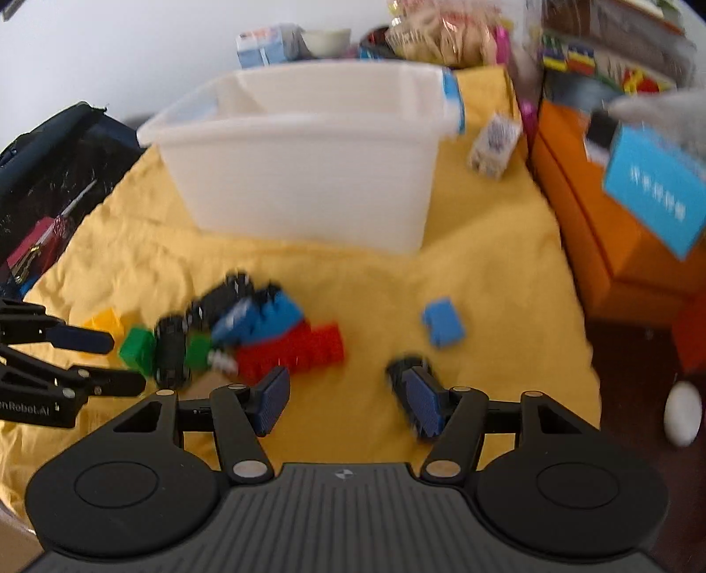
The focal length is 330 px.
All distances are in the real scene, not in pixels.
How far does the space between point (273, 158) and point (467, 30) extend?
45.4 cm

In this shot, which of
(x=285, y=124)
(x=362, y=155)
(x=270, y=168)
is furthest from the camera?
(x=270, y=168)

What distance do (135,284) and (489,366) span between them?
331mm

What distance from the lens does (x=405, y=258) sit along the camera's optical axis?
0.935 ft

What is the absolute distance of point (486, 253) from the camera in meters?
0.274

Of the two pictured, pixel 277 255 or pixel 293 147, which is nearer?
pixel 293 147

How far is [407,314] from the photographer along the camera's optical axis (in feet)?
0.811

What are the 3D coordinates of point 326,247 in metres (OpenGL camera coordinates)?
(-0.021, 0.044, -0.293)

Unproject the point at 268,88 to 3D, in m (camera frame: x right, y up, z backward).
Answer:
(-0.097, 0.248, -0.327)

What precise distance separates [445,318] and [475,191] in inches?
7.96

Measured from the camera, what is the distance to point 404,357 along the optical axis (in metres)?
0.217

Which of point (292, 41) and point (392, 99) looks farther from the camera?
point (292, 41)

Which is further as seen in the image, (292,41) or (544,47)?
(292,41)

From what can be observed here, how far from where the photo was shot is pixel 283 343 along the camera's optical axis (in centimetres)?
21.8

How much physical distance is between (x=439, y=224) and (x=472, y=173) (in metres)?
0.126

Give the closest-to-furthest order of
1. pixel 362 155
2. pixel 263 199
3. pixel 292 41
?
pixel 362 155, pixel 263 199, pixel 292 41

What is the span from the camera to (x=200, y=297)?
10.42 inches

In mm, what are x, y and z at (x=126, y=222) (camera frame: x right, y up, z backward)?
(-286, 95, -344)

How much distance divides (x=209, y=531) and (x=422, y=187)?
9.42 inches

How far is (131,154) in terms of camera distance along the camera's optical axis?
68.2 cm

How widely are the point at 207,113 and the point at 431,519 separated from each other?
39.6cm

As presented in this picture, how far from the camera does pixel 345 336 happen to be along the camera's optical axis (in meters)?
0.240

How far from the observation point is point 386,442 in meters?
0.190
